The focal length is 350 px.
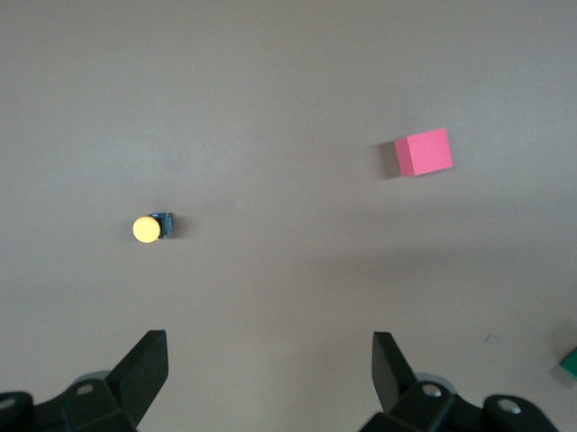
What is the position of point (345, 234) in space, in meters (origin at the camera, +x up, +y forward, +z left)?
(-0.025, 0.591, -0.092)

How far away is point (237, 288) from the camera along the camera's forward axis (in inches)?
23.60

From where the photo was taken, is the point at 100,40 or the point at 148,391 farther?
the point at 100,40

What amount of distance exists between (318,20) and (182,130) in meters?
0.278

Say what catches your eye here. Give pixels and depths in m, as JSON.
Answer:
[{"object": "button", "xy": [150, 229], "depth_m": 0.503}]

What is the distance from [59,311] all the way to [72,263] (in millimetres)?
91

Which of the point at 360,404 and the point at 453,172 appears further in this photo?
the point at 360,404

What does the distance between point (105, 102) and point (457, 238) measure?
0.624m

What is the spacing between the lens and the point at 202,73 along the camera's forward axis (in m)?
0.555

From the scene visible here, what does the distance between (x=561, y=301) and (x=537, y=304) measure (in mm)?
42

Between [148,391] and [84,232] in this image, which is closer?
[148,391]

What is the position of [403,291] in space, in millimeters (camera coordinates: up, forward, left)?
(-124, 605, -195)

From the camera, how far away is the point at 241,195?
580 mm

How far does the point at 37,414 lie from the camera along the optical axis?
102 millimetres

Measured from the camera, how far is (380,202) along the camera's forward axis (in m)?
0.586

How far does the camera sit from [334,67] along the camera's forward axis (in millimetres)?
558

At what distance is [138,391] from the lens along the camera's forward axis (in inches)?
4.89

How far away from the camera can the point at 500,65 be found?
561mm
